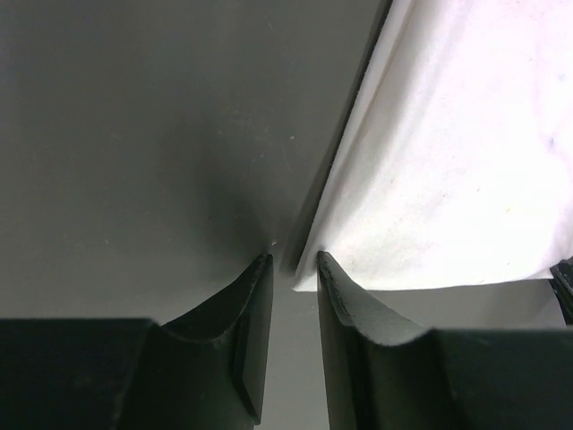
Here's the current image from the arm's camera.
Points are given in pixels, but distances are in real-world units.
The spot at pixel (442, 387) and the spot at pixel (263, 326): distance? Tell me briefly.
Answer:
Somewhere around 3.6 inches.
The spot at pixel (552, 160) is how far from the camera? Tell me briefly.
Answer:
7.8 inches.
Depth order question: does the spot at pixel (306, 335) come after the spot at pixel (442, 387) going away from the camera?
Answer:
yes
